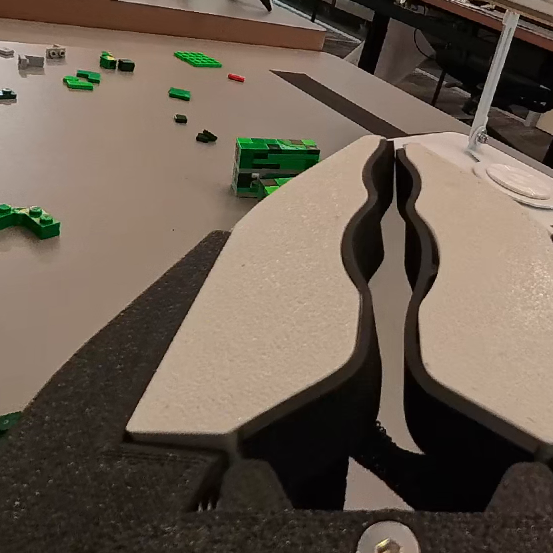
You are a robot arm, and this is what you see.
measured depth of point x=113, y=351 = 83 millimeters
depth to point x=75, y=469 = 70 millimeters
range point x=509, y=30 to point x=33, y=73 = 385 millimeters
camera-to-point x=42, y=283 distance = 242 millimeters
